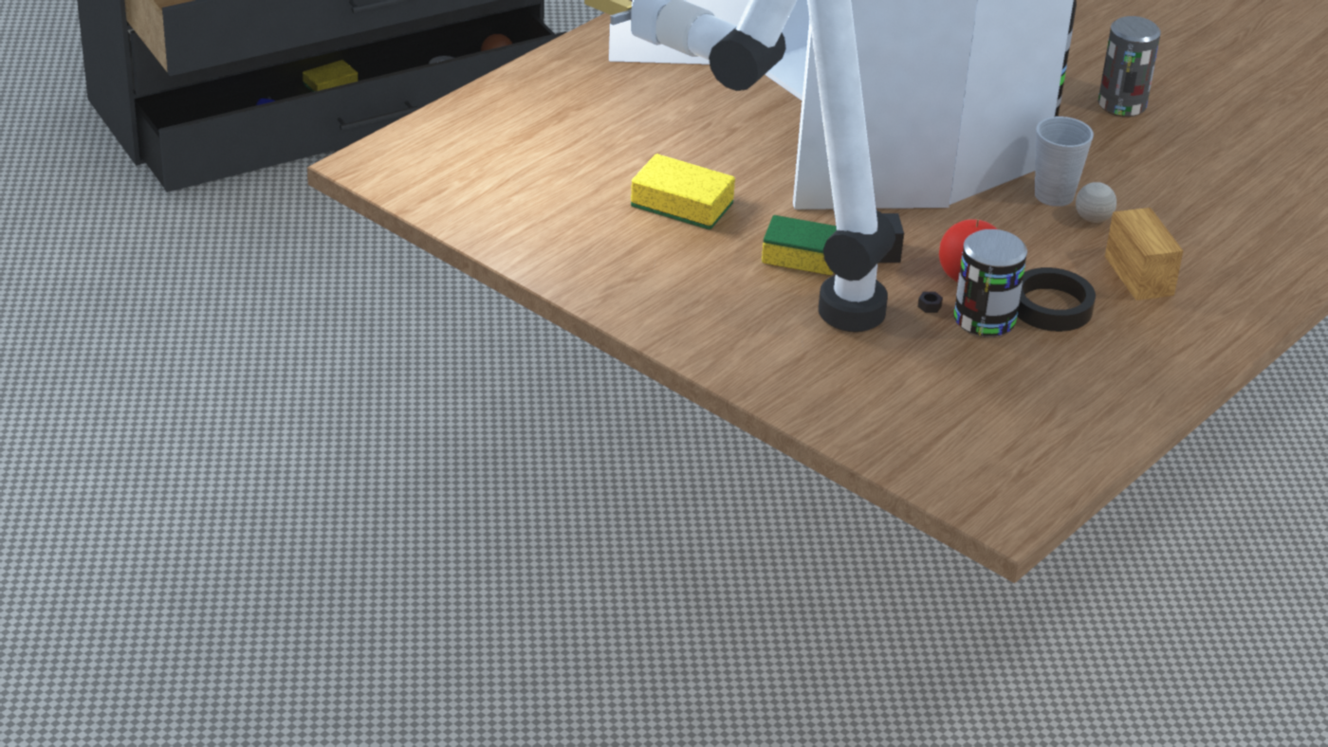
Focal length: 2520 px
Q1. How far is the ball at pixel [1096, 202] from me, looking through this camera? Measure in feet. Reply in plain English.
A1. About 10.4 ft.

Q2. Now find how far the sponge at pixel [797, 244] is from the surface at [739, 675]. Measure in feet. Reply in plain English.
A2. I get 3.3 ft.

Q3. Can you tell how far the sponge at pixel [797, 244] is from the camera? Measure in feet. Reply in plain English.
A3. Close to 10.0 ft.

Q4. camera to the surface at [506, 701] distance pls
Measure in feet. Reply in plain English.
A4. It's roughly 12.4 ft from the lens.

